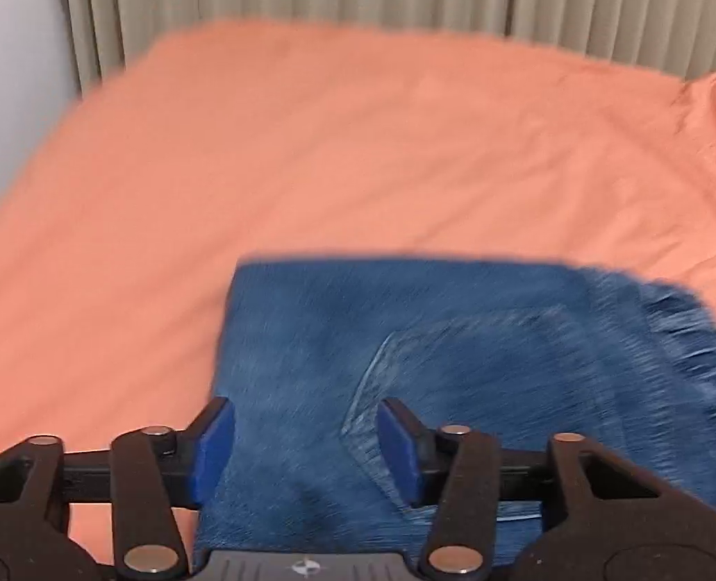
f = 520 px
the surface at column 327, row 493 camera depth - 240 mm
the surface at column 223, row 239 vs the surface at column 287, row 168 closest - The surface at column 223, row 239
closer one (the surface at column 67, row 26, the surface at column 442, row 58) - The surface at column 442, row 58
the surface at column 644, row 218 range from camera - 529 mm
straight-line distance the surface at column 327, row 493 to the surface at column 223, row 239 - 244 mm
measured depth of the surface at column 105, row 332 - 330 mm
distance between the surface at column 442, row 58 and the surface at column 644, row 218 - 492 mm
